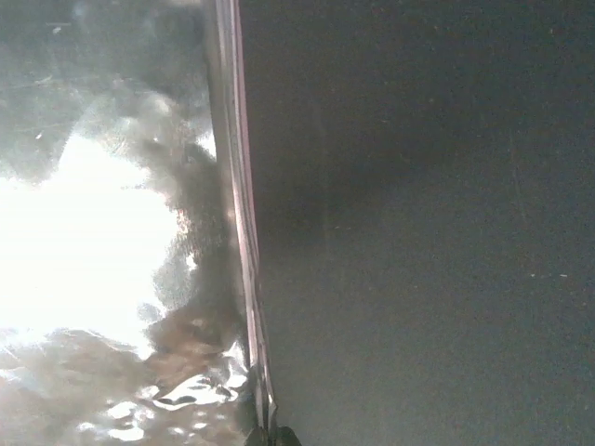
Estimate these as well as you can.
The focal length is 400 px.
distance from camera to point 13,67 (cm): 21.2
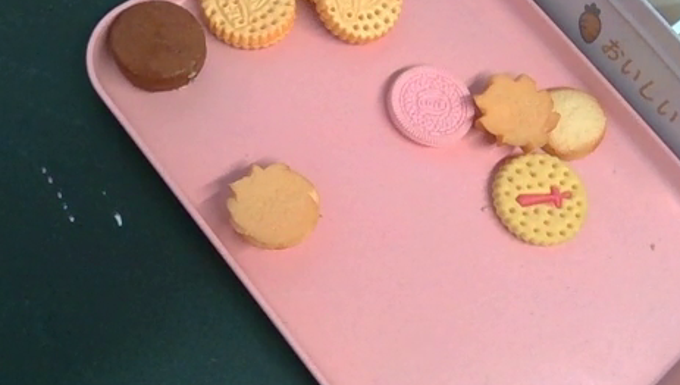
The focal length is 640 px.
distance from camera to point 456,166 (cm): 32.6
